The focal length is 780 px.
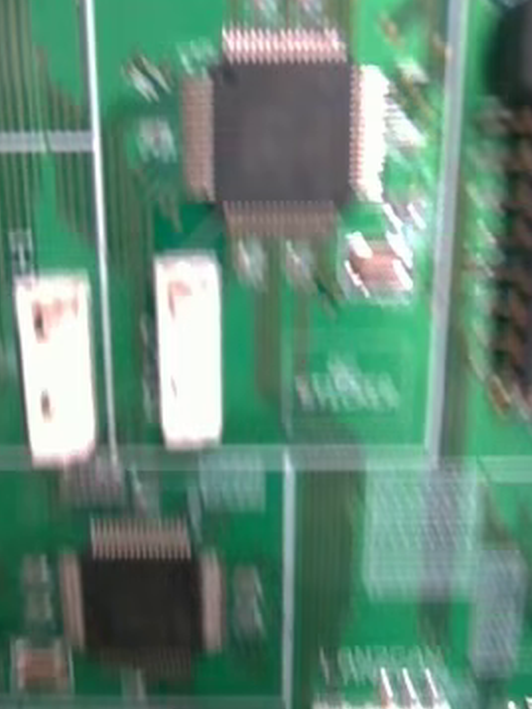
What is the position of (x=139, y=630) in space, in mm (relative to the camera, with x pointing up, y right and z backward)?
(-23, -11, -63)

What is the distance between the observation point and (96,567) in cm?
6.2

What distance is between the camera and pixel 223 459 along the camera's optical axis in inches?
2.40

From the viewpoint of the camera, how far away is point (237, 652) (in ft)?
0.212

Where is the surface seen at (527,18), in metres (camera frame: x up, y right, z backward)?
(0.021, 0.016, -0.050)

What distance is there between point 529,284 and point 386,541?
23mm

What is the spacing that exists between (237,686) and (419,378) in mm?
31

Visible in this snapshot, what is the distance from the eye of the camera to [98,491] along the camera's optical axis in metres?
0.061

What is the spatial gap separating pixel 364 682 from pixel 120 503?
0.026m

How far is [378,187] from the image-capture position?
0.186 ft

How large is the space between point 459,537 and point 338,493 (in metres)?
0.011

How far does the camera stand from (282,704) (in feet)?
0.216

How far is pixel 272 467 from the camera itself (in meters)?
0.061

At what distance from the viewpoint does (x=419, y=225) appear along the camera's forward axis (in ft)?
0.188

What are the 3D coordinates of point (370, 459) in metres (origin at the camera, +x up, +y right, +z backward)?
(-0.008, 0.008, -0.061)

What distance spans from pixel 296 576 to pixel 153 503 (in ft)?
0.044

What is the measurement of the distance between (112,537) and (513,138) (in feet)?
0.139

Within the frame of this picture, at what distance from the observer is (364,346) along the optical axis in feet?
0.194
